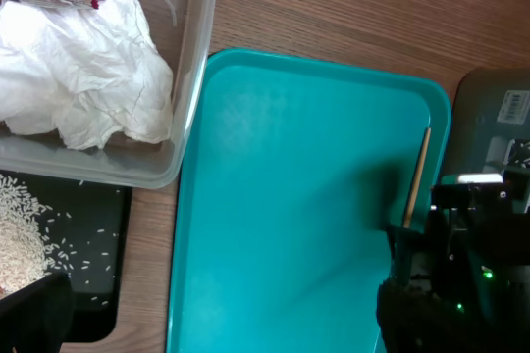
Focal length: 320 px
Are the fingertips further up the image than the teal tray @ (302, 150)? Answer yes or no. No.
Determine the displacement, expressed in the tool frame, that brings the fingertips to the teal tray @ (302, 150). Shift 84 mm to the right, 57 mm down and 261 mm forward.
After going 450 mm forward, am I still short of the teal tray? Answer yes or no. no
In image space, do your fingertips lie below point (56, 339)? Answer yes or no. No.
